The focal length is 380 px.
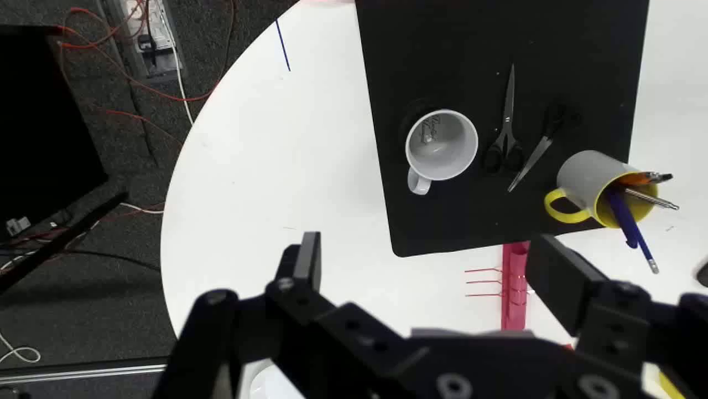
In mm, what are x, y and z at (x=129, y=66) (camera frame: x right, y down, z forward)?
(-708, -427, 1223)

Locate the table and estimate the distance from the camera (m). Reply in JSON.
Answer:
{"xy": [265, 183], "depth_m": 0.593}

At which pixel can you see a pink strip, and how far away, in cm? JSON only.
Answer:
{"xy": [515, 293], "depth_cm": 64.7}

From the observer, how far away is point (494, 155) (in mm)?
565

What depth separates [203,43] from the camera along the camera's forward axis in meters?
1.198

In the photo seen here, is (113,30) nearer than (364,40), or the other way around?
(364,40)

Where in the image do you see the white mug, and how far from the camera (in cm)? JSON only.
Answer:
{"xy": [580, 177], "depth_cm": 52.7}

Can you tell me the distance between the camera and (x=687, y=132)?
1.822ft

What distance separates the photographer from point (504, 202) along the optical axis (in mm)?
598

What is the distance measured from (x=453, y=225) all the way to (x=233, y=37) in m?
0.959

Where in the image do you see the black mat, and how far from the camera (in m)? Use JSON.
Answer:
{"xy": [459, 222], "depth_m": 0.614}

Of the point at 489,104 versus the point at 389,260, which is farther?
the point at 389,260

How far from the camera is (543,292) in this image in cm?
14.7

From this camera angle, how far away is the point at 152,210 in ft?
4.730

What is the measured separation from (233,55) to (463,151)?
97.4 centimetres

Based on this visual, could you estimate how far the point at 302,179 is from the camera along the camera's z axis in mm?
589

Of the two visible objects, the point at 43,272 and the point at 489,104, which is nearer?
the point at 489,104

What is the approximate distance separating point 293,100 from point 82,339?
5.931 feet

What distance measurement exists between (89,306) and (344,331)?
1954mm

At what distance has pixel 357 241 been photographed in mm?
634

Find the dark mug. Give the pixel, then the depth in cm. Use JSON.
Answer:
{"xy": [442, 147], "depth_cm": 55.0}

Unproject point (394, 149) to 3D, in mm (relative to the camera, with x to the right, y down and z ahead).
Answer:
(69, -73, 566)
